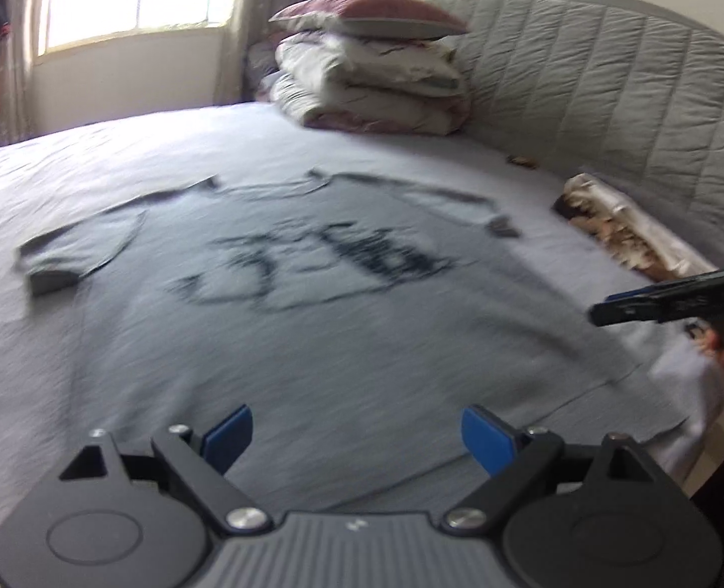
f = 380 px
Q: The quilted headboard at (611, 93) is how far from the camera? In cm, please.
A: 73.0 cm.
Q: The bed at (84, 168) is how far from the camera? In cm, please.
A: 61.3 cm.
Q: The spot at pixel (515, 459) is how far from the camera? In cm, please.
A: 7.8 cm.
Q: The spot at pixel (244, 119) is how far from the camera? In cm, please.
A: 109.1 cm.
